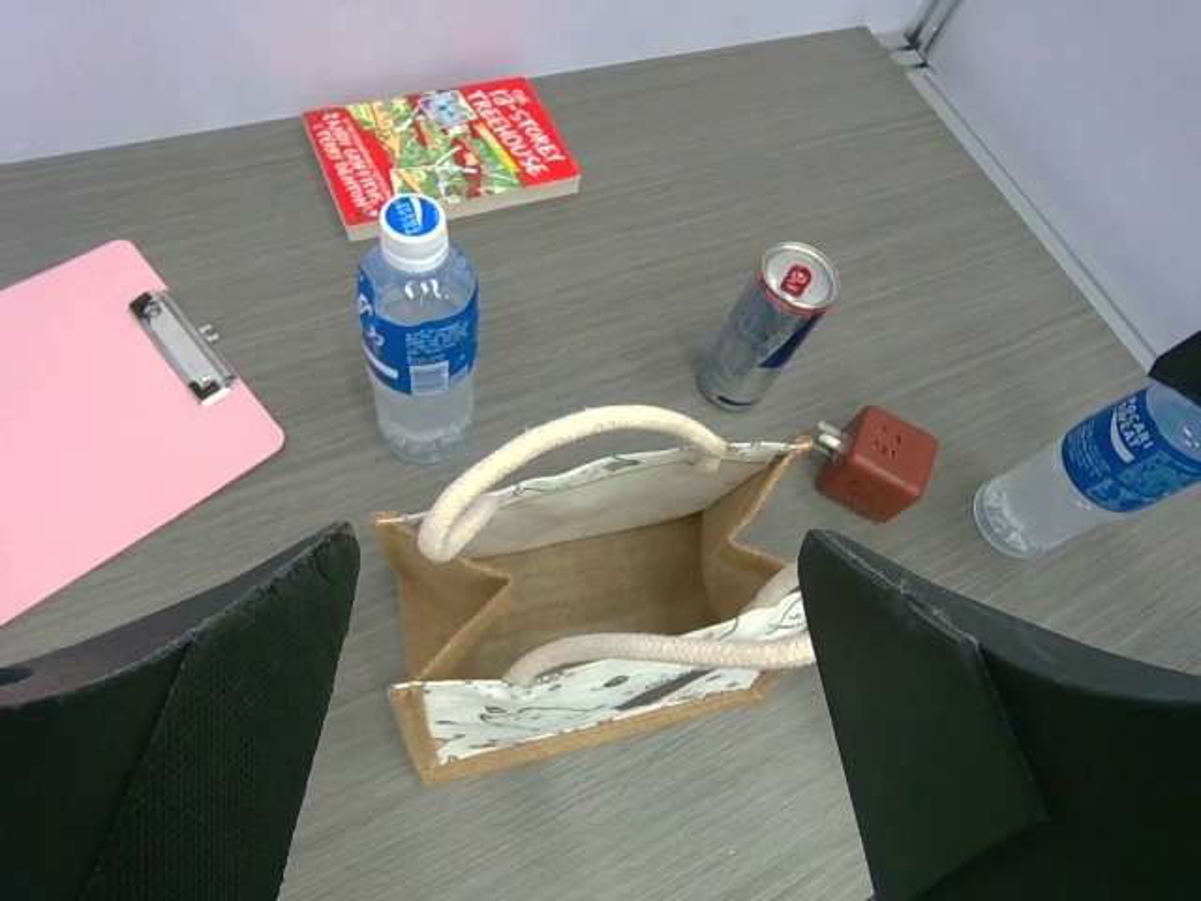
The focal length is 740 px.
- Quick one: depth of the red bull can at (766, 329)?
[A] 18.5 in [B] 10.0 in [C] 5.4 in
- [A] 18.5 in
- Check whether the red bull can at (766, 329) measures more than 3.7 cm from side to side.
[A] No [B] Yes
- [B] Yes
